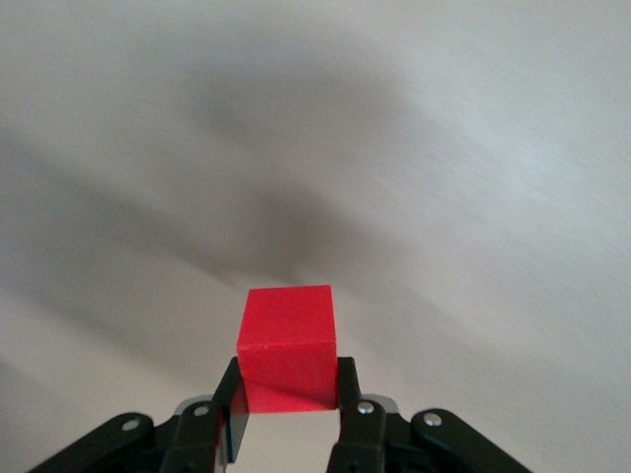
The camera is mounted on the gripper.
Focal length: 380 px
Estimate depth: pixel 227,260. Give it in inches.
9.3 inches
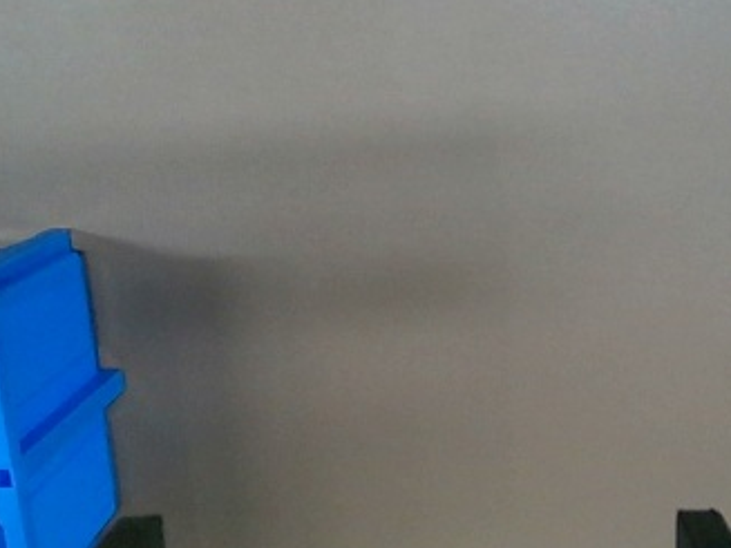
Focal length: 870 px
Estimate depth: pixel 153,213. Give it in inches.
26.8 inches
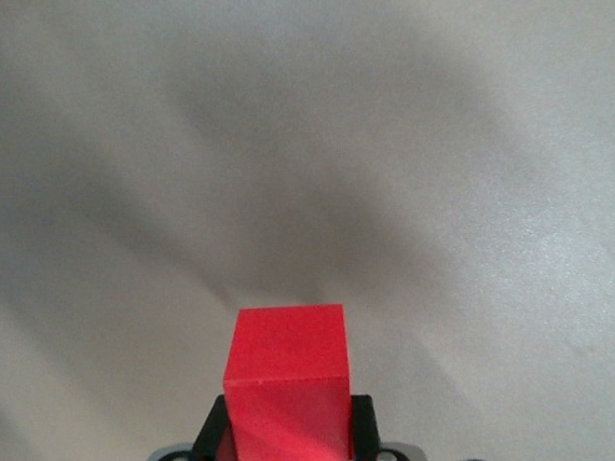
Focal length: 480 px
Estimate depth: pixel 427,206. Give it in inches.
7.9 inches
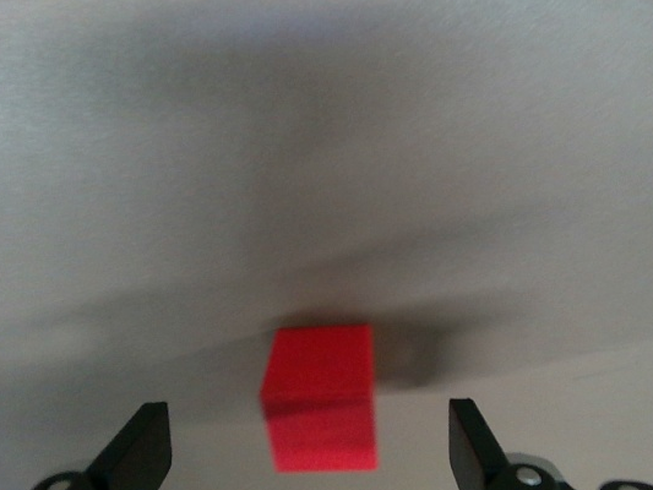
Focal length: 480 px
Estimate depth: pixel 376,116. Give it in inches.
5.5 inches
